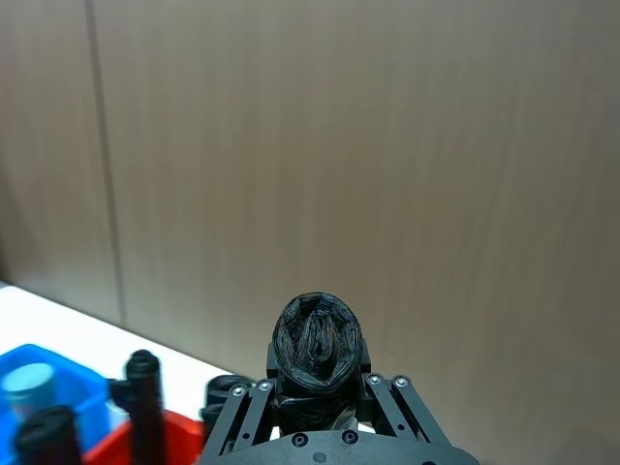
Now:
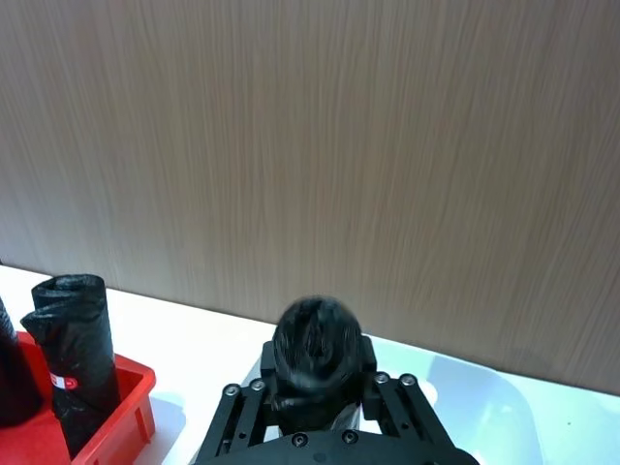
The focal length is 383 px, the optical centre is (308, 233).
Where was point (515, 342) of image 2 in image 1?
out of view
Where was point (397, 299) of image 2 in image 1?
[490, 424]
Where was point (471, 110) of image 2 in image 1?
[576, 271]
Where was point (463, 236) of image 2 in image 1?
[562, 377]
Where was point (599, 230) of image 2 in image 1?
out of view
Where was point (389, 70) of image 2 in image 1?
[502, 229]
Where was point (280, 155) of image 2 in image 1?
[393, 281]
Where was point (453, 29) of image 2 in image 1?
[563, 206]
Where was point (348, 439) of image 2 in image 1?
on the gripper
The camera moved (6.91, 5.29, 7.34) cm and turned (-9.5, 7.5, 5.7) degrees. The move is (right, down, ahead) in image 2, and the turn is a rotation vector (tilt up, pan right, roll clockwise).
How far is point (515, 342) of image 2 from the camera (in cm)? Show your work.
Same point in image 1: out of view, so can't triangulate
Depth: about 40.4 cm
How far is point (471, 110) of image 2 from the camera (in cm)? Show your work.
Same point in image 1: (576, 271)
Lens distortion: small
With the camera's turn undone = (576, 271) rotated by (9.5, -7.5, -5.7) degrees = (507, 184)
Shift in y = 184 - 110 = 74 px
Pixels from centre = 184 - 233 = -49 px
Depth = (focal length * move down - pixels from centre * move ahead) / shift = (383 * 5.29 - (-49) * 7.34) / 74 = (2026.07 - (-359.66)) / 74 = 2385.73 / 74 = 32.2 cm
